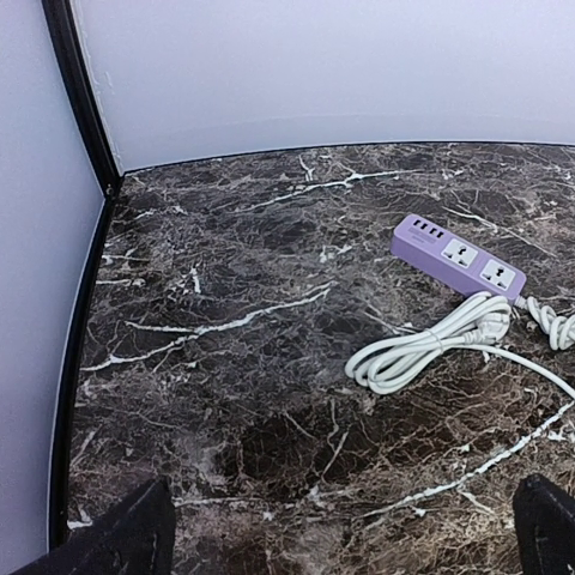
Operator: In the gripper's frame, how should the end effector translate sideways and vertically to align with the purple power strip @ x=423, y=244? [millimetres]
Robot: right: 89 mm and down: 52 mm
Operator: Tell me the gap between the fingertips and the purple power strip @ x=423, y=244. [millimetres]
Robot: 385 mm
